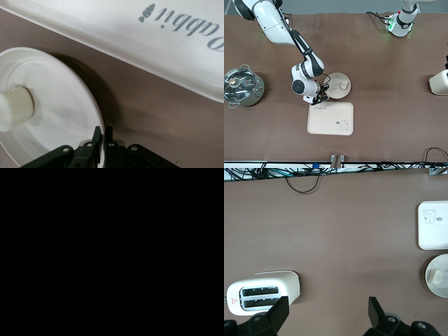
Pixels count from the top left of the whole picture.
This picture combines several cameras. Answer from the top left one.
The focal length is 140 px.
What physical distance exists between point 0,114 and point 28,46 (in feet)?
0.312

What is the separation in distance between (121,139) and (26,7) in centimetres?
19.6

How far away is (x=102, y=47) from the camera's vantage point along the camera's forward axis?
0.141 metres

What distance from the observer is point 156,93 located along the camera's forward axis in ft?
0.447

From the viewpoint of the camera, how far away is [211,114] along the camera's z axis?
12.3 centimetres

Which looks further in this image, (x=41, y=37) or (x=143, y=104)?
(x=41, y=37)

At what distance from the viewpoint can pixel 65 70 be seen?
154 mm

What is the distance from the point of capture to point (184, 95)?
12.7cm

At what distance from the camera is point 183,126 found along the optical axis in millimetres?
135

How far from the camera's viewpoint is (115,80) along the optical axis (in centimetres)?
14.8

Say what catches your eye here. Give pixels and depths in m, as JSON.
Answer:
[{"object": "tray", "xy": [140, 41], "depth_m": 0.127}, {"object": "bun", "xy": [14, 109], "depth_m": 0.175}, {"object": "plate", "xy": [53, 115], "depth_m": 0.192}]

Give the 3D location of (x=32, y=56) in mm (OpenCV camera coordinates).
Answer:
(-96, -34, 161)

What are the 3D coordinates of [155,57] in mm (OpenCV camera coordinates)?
(40, -25, 126)

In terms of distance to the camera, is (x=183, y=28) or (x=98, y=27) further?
(x=98, y=27)

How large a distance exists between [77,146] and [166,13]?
0.189m

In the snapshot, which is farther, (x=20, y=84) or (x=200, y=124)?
(x=20, y=84)

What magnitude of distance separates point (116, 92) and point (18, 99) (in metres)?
0.136

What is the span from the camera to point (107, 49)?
0.456 ft
